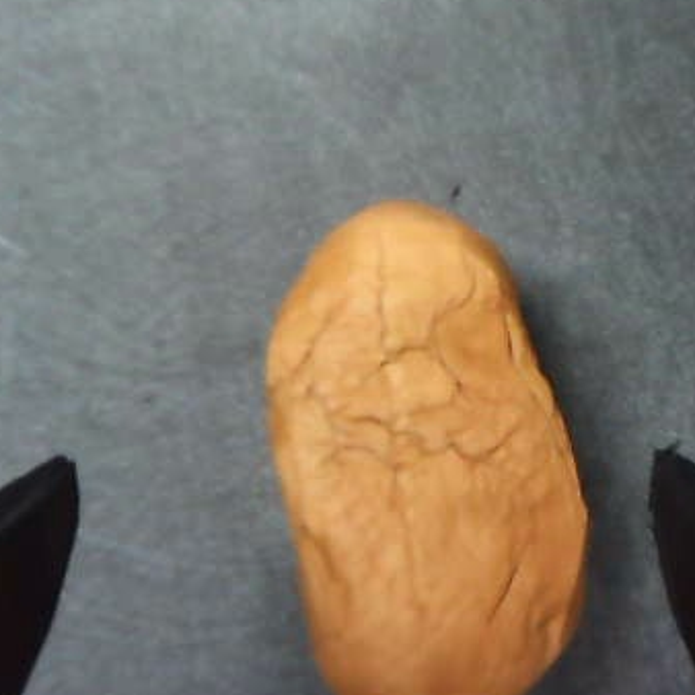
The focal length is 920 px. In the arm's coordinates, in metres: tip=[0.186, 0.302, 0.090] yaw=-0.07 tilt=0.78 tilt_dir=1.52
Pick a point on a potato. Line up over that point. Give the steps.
Potato: at (426, 471)
Spot straight below the gripper: (371, 511)
Gap right in the picture: about 0.009 m
Gap up in the picture: about 0.007 m
Picture right, in the arm's axes = (cos(yaw), sin(yaw)) = (cos(-0.07), sin(-0.07)) = (0.998, -0.070)
Picture up, in the arm's axes = (-sin(yaw), cos(yaw)) = (0.070, 0.998)
Move = gap right * picture right + gap up * picture up = 0.009 * (0.998, -0.070) + 0.007 * (0.070, 0.998) = (0.009, 0.006) m
New position = tip + move = (0.186, 0.302) + (0.009, 0.006) = (0.195, 0.308) m
Distance to move = sqrt(0.009^2 + 0.006^2) = 0.011 m
Lined up before the move (within 0.02 m)? 0.011 < 0.02, so yes
